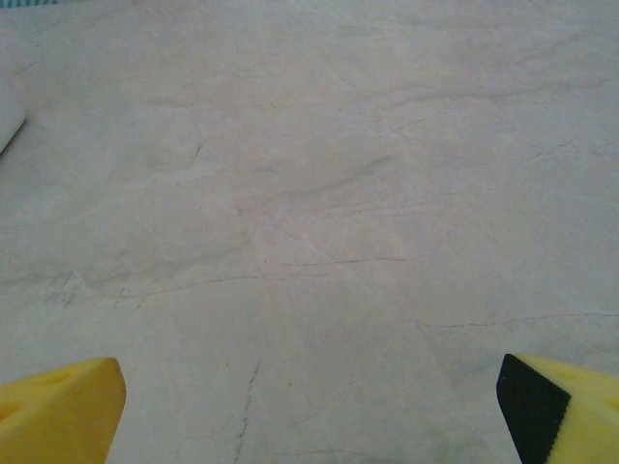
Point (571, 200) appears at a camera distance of 19 cm.
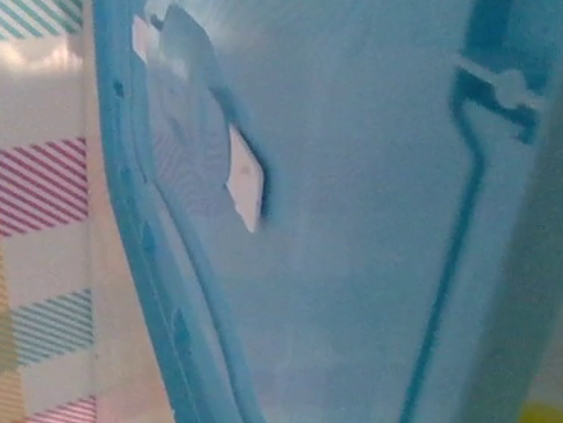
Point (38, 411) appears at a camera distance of 64 cm.
